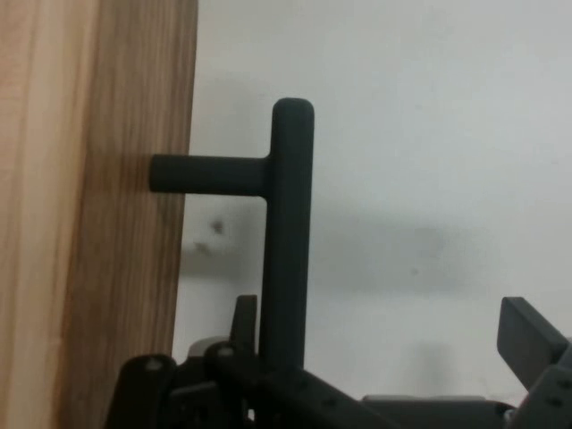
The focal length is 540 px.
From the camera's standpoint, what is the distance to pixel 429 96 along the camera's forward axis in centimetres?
26.2

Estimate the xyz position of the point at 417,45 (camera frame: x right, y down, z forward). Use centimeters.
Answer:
(6.4, -8.3, 26.7)

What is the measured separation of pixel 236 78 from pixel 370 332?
0.138 metres

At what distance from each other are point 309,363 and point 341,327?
0.022 m

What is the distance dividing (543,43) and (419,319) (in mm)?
147

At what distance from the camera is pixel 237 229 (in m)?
0.255

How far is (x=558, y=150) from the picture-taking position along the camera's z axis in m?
0.255

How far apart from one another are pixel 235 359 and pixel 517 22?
0.227 m

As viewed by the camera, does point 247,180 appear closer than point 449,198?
Yes

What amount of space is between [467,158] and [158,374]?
190mm

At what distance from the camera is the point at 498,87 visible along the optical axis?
0.261 metres

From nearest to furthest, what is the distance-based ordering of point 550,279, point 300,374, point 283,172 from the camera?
point 300,374 < point 283,172 < point 550,279

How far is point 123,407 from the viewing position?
104mm

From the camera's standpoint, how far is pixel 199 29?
27.3 cm

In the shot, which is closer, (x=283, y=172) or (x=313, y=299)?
(x=283, y=172)

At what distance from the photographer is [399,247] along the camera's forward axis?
25.1 cm

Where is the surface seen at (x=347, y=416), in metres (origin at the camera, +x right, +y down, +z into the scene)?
(0.011, 0.036, 0.097)

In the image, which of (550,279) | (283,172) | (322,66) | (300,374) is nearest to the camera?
(300,374)

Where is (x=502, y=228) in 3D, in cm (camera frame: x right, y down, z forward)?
(9.9, 0.7, 25.0)

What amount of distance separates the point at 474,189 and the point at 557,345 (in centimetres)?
12.6

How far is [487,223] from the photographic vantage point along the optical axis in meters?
0.251

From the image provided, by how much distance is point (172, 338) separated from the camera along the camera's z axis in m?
0.240

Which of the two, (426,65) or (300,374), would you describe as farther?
(426,65)
